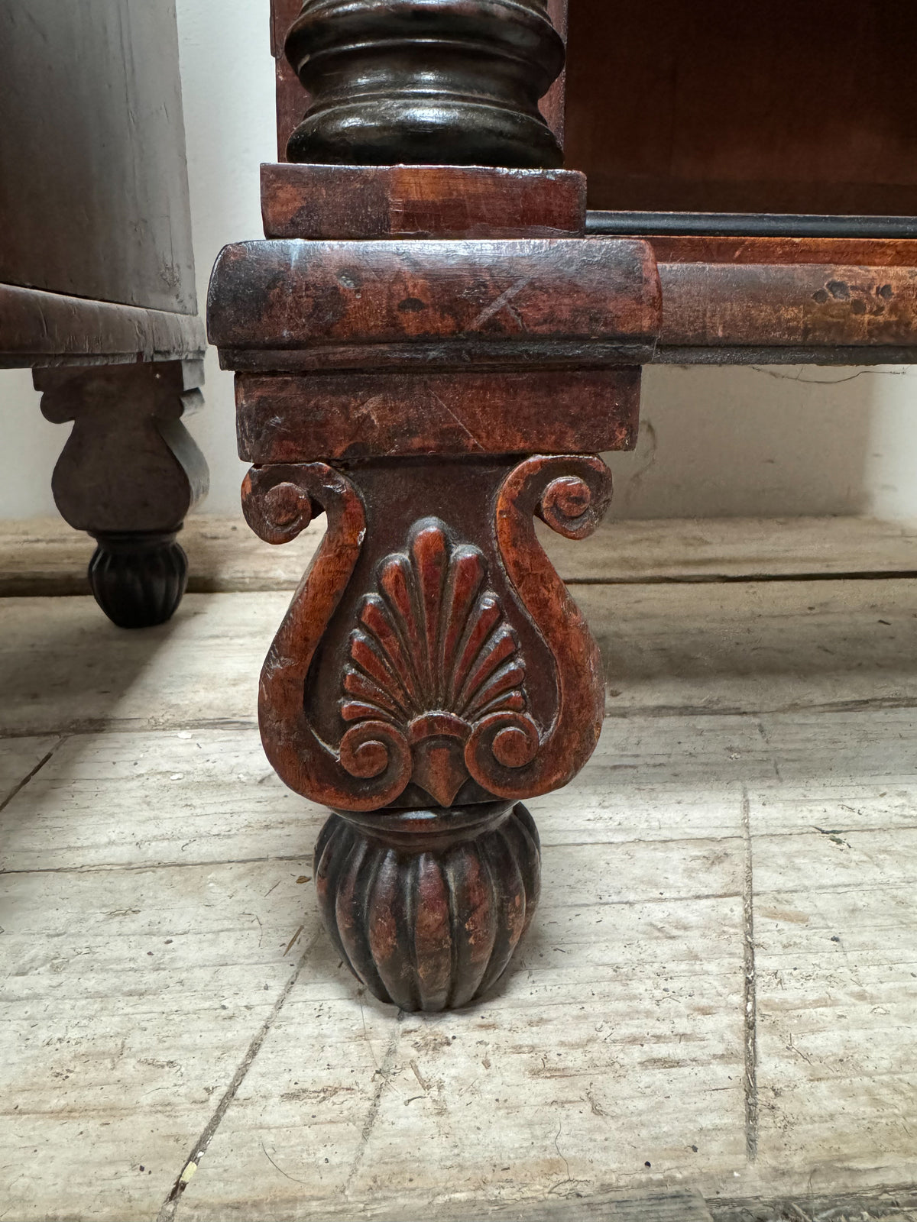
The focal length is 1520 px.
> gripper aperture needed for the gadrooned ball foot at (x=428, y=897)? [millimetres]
About 66 millimetres
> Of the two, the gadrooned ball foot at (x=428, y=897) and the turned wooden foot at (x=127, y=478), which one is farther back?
The turned wooden foot
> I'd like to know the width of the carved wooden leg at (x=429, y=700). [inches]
About 3.9 inches
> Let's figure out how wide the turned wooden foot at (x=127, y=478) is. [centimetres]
About 8.3 centimetres
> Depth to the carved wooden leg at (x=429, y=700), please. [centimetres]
About 44.0 centimetres
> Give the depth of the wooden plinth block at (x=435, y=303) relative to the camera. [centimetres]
About 40.9 centimetres
